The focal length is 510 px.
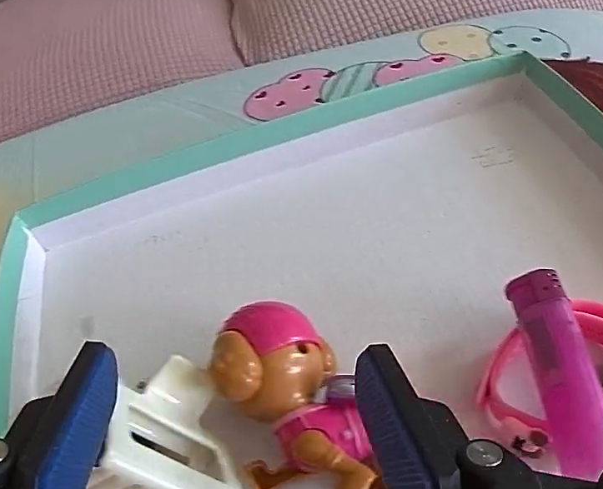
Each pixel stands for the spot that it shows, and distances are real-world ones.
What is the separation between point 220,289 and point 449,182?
11.8 centimetres

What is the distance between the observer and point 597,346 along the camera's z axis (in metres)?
0.170

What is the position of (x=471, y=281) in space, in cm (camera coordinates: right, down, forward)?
(7.0, 1.6, 20.2)

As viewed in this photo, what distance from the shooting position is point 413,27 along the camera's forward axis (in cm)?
40.8

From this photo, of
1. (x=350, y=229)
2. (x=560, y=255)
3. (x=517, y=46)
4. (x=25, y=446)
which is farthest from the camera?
(x=517, y=46)

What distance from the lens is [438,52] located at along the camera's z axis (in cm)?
31.9

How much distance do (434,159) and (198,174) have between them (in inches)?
4.64

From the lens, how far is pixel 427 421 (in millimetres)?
89

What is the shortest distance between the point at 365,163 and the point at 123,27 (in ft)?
1.162

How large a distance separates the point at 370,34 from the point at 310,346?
1.084 ft

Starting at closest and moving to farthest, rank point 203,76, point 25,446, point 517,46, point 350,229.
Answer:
point 25,446
point 350,229
point 517,46
point 203,76

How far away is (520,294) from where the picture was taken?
0.168 metres

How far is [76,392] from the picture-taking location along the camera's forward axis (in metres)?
0.092

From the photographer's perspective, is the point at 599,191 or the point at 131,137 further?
the point at 131,137

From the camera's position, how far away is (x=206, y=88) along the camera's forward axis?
342mm

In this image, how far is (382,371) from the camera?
0.105 metres

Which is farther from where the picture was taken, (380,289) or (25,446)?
(380,289)

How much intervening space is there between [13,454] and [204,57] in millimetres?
414

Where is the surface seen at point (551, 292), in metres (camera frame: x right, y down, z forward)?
(0.086, 0.017, 0.161)

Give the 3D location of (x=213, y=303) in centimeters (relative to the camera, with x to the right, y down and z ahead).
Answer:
(-3.7, 2.5, 21.6)

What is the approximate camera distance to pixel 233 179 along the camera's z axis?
256 millimetres

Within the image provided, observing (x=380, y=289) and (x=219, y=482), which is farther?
(x=380, y=289)

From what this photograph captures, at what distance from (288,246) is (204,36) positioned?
315 mm
